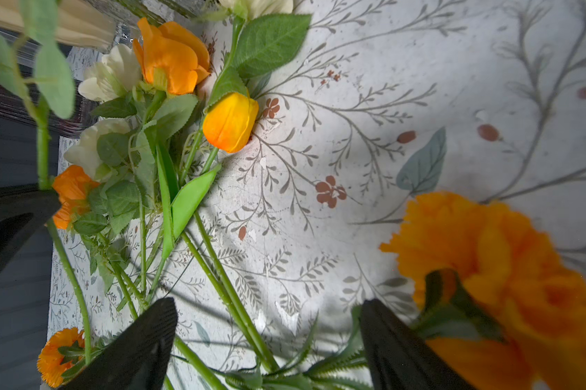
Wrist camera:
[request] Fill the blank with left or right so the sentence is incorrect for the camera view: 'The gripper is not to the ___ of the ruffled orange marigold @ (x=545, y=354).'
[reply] left
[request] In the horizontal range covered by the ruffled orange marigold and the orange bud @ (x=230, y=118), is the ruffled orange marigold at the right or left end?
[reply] right
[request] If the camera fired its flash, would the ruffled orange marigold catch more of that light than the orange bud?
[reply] yes
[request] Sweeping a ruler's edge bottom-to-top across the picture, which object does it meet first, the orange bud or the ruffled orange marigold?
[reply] the ruffled orange marigold
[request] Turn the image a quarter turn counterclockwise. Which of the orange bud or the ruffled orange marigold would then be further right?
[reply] the ruffled orange marigold
